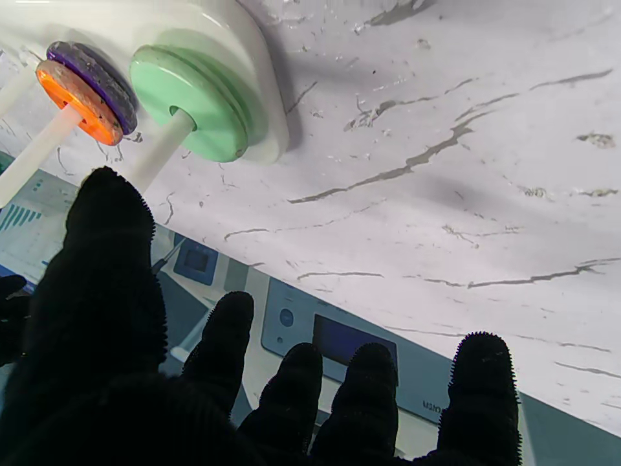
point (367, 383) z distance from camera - 5.2 in
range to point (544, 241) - 6.0 in
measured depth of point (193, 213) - 13.8 in
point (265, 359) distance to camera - 20.9 in
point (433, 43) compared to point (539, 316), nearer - point (433, 43)
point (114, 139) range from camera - 7.1 in
